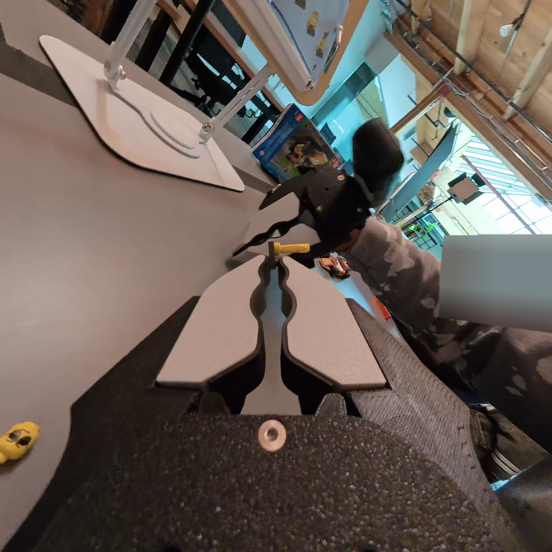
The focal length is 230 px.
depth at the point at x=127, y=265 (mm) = 164
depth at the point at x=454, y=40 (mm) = 4032
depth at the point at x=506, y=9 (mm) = 3031
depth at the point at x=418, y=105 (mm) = 4559
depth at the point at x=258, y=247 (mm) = 240
